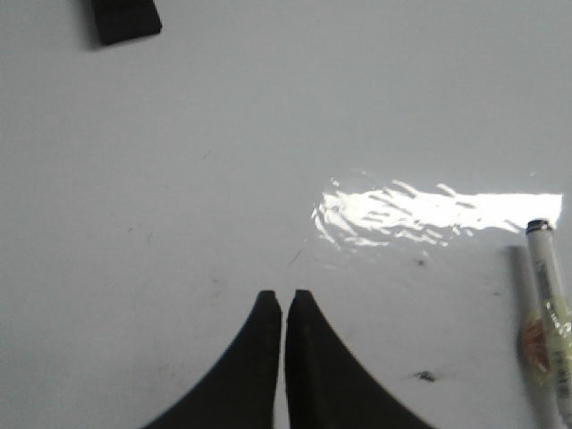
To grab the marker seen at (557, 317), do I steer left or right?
right

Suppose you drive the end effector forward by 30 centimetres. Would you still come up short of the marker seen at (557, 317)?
no

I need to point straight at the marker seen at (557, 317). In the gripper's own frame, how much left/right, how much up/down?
right: 16.0 centimetres / down: 8.5 centimetres

